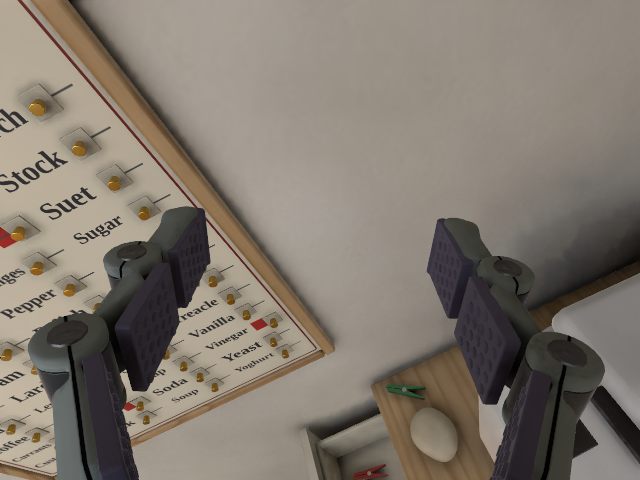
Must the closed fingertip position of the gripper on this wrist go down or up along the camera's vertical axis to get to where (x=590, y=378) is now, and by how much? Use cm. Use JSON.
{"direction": "down", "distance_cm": 2.2}

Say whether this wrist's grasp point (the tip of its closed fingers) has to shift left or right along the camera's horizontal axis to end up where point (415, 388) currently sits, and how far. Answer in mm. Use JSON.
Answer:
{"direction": "right", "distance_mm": 173}

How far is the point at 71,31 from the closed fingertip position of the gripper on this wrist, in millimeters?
270

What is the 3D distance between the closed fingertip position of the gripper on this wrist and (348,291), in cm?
46.1

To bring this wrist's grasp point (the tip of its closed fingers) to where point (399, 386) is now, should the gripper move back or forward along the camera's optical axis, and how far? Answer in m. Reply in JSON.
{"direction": "forward", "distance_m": 0.624}

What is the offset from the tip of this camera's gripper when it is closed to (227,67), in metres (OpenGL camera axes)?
(-0.077, 0.150, -0.207)

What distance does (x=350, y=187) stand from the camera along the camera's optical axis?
46.8 cm

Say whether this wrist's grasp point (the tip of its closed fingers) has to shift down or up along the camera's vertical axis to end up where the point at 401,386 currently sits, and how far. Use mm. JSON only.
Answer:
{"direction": "down", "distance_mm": 264}

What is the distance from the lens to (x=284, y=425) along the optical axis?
0.827m

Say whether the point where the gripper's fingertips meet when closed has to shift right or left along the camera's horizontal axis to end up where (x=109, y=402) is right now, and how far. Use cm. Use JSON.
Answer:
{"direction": "left", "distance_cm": 3.8}

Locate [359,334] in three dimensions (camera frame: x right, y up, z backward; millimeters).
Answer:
(65, -155, -678)

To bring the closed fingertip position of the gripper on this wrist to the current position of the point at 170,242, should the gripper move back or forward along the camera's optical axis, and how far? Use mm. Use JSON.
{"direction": "back", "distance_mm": 18}

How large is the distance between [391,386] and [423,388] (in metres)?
0.058

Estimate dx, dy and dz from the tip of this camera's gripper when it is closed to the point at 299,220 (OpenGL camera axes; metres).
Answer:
(-0.024, 0.028, -0.340)

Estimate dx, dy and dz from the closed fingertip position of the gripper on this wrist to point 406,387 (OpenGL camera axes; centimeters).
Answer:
(15.8, -26.4, -61.9)

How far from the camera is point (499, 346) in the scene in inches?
3.77

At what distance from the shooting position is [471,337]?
11.1 cm

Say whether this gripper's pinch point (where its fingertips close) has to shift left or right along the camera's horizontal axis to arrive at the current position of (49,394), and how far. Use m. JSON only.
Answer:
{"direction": "left", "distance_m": 0.058}
